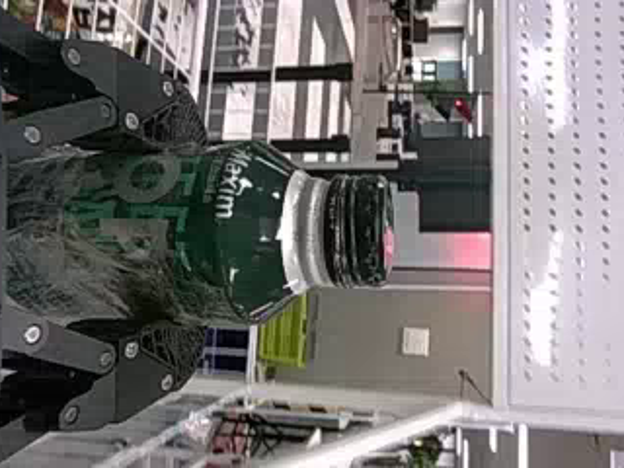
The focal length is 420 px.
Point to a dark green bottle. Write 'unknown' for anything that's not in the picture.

x=252, y=234

